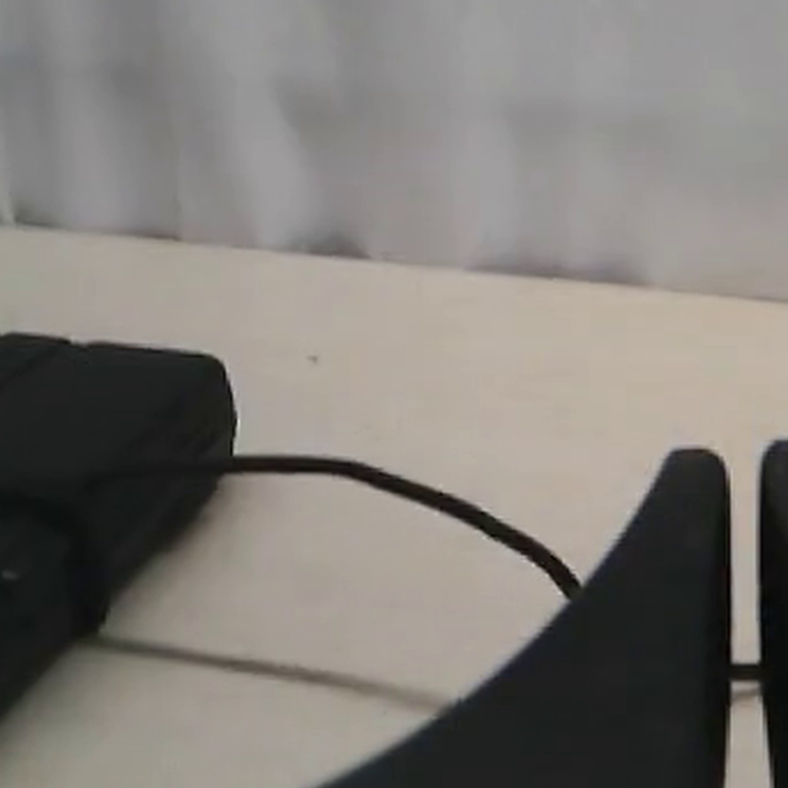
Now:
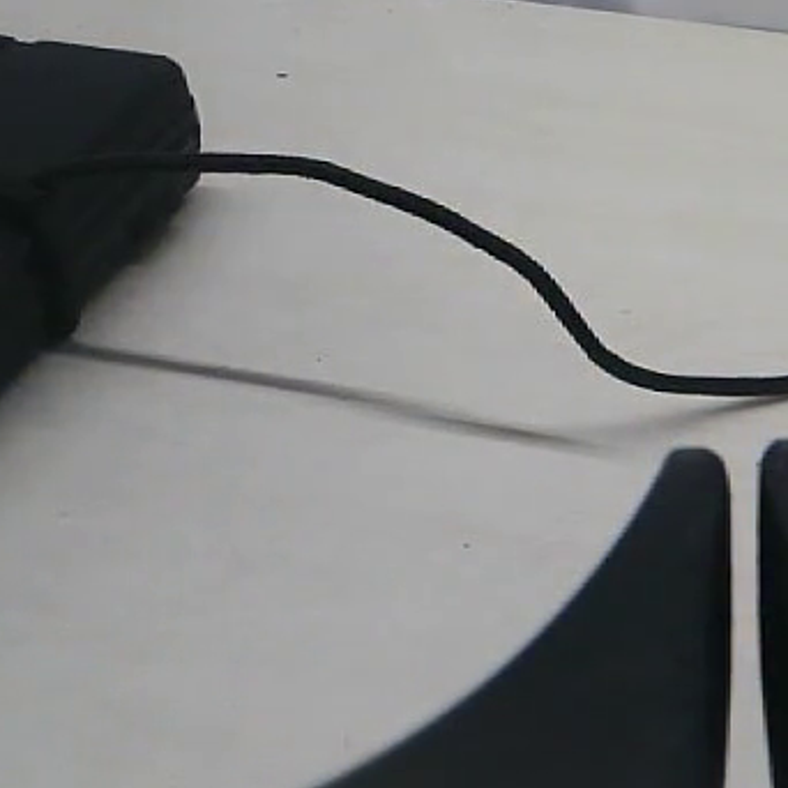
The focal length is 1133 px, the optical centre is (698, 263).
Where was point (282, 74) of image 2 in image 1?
[312, 357]
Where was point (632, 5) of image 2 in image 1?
[646, 278]
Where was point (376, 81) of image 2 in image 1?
[402, 360]
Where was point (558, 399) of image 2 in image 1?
hidden
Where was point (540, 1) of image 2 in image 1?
[558, 276]
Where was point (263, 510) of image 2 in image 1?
out of view
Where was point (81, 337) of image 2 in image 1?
[108, 630]
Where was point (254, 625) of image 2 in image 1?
out of view
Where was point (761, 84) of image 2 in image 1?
[770, 354]
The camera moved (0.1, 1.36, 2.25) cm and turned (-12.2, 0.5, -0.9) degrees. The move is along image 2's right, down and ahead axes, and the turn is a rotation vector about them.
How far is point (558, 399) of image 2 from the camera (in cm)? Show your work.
In image 1: hidden, so can't triangulate
Depth by eye ≈ 40.7 cm
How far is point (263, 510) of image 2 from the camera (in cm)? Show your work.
In image 1: out of view, so can't triangulate
Depth by eye ≈ 35.4 cm
